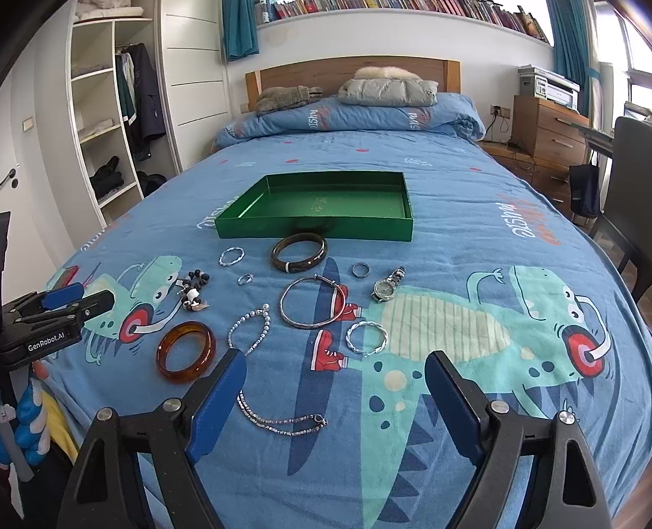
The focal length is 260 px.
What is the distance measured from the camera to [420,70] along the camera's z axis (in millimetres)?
1338

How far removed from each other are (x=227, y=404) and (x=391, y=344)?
17.2 centimetres

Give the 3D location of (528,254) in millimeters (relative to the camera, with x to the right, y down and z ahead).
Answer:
(292, -19, 295)

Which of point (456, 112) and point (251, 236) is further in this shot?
point (456, 112)

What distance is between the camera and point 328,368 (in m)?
0.210

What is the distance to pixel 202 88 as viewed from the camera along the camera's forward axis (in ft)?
4.722

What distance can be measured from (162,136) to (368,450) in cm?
188.8

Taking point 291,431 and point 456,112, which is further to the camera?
point 456,112

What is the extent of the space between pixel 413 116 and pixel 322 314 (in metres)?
1.330

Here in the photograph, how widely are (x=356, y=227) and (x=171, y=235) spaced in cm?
36.7

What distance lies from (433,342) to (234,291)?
9.15 inches

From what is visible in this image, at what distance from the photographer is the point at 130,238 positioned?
49.9 cm

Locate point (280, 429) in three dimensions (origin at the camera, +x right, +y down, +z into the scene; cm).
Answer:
(-3.7, 12.9, 17.4)

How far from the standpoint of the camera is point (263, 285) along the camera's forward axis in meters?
0.303

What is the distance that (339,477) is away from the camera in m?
0.142

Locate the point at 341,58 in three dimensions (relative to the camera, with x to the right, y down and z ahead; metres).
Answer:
(0.089, -1.463, 1.419)

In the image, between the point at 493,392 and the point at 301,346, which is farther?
the point at 301,346

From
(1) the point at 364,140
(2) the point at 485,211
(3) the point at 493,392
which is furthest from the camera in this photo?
(1) the point at 364,140

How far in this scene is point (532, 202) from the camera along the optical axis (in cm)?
46.2

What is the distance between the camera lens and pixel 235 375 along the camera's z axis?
0.315 feet

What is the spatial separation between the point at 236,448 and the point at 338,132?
4.651 feet

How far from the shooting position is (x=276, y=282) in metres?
0.304

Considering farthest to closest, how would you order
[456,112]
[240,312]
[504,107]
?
[504,107]
[456,112]
[240,312]
